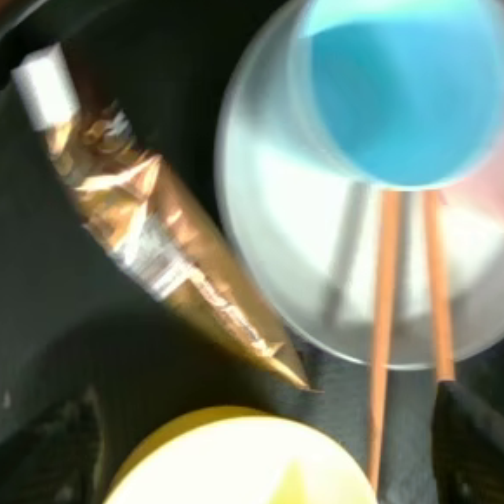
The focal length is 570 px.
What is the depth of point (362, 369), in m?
0.277
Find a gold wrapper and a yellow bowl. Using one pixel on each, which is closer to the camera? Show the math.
Gold wrapper: pixel (148, 221), depth: about 22.6 cm
Yellow bowl: pixel (237, 466), depth: about 25.7 cm
Comparison: 22.6 < 25.7
Closer to the camera: gold wrapper
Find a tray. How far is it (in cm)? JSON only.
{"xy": [9, 325], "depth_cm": 23.0}
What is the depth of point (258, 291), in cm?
23.0
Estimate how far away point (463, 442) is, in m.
0.080
